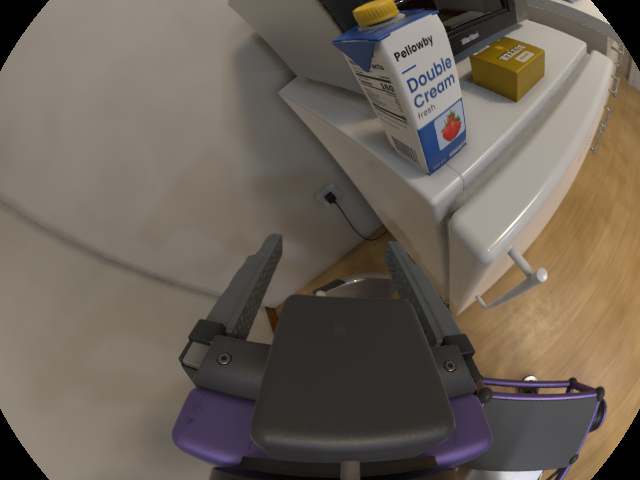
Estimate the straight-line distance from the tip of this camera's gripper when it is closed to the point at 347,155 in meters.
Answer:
0.26

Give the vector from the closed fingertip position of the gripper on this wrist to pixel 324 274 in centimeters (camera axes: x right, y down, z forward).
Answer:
(1.4, 18.8, 104.5)

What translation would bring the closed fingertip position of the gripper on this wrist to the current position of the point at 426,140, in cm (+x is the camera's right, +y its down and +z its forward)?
(6.5, -7.7, -3.6)

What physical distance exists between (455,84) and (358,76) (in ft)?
0.23

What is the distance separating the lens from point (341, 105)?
27.9 cm

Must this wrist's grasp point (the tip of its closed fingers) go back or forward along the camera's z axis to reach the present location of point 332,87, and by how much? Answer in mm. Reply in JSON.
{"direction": "forward", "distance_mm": 152}

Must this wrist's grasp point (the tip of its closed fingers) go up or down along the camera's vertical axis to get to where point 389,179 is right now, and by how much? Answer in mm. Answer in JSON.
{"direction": "up", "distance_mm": 72}

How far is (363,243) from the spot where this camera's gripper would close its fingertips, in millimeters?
1008

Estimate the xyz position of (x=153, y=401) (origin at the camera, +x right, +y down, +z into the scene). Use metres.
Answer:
(-0.522, 0.506, 0.404)

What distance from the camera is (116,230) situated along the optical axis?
52.4cm

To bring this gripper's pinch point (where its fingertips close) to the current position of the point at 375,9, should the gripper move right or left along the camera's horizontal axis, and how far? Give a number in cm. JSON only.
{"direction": "right", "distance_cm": 1.9}

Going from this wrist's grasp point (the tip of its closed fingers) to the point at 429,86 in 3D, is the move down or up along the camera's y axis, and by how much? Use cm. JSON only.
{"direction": "up", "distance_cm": 10.0}

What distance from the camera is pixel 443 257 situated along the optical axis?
266 mm

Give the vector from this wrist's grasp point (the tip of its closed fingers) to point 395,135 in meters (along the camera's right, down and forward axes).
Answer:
(0.052, -0.092, -0.008)

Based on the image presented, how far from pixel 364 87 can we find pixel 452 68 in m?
0.07

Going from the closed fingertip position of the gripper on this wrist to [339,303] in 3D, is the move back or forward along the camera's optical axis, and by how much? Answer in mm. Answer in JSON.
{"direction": "back", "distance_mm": 121}

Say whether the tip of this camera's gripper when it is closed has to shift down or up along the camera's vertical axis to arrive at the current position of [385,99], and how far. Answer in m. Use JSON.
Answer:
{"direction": "up", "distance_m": 0.100}

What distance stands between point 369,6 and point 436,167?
0.437 feet

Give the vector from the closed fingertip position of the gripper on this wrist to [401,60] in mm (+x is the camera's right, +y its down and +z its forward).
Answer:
(32, -101, -85)

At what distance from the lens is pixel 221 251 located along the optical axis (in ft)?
2.67
